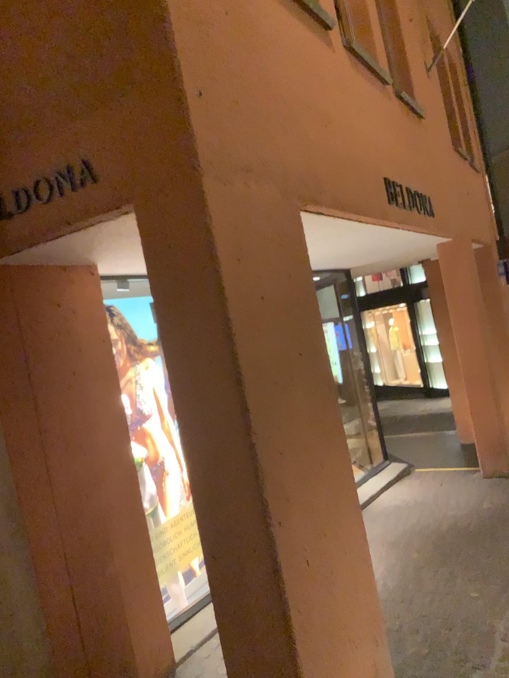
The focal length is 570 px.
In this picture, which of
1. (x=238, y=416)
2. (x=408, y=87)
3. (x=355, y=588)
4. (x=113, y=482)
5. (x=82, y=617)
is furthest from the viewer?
(x=408, y=87)

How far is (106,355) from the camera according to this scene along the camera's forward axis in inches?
116

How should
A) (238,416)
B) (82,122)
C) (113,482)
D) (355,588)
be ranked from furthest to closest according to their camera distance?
(113,482), (355,588), (82,122), (238,416)

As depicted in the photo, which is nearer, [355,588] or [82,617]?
[355,588]

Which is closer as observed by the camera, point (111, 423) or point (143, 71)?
point (143, 71)

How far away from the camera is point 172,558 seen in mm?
3877

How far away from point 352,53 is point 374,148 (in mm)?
581

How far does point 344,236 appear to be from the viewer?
4.08 m

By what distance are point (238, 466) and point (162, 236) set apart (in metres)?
0.78

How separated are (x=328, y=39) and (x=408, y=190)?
1440 mm

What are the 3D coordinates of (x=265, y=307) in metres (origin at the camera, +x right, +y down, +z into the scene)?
(0.04, -0.09, 2.00)

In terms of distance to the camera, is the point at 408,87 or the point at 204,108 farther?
the point at 408,87

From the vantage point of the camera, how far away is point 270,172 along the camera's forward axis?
224 centimetres

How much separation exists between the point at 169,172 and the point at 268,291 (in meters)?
0.54

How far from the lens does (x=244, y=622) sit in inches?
73.0

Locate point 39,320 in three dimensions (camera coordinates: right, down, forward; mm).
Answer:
(-971, -51, 2588)

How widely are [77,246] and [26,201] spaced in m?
0.37

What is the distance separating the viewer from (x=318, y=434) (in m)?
2.17

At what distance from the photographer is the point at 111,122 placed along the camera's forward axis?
6.26ft

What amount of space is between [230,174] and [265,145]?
352 millimetres

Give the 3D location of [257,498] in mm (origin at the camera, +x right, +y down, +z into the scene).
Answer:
(12, 523, 1787)

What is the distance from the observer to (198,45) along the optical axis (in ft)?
6.21

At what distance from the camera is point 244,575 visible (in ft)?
6.01
